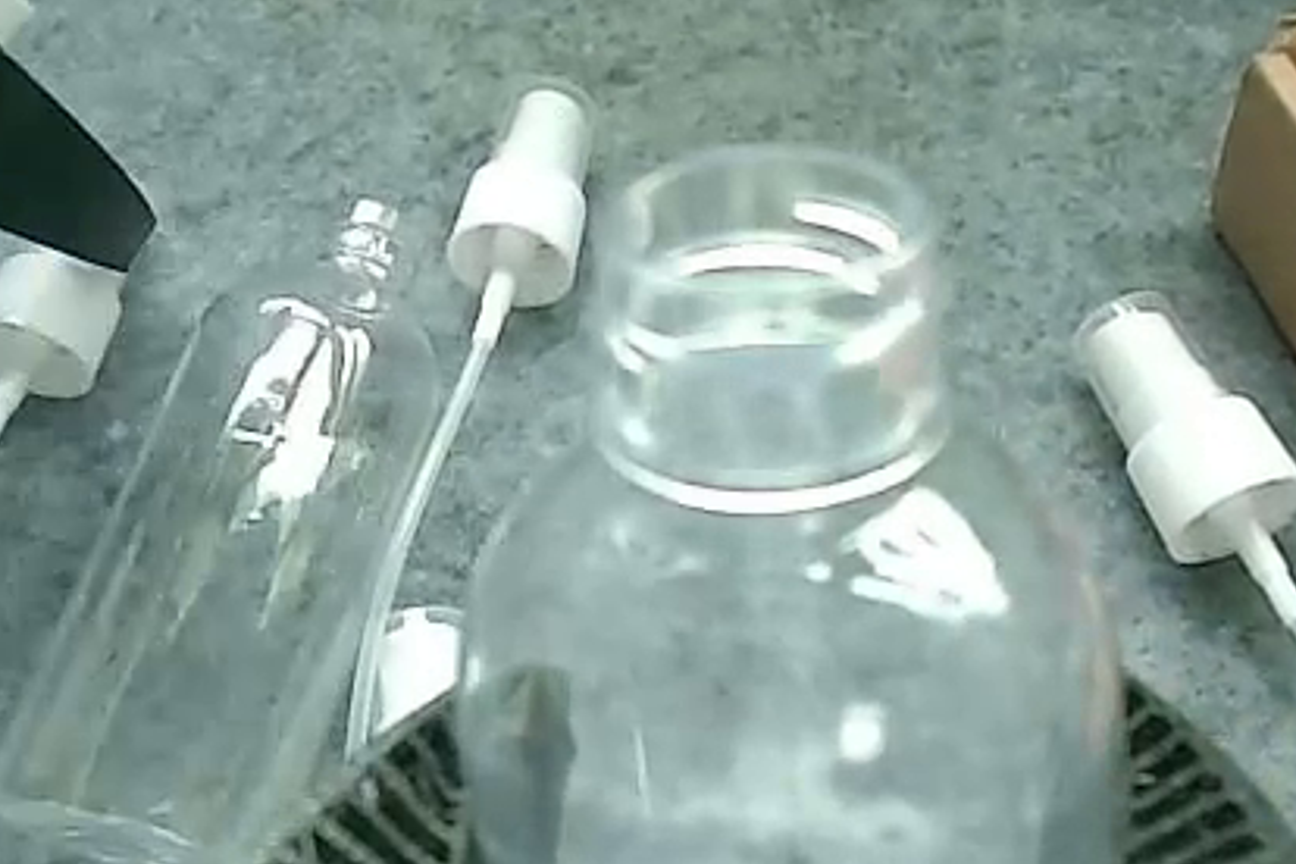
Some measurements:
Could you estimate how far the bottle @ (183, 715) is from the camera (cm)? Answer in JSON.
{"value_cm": 22.8}
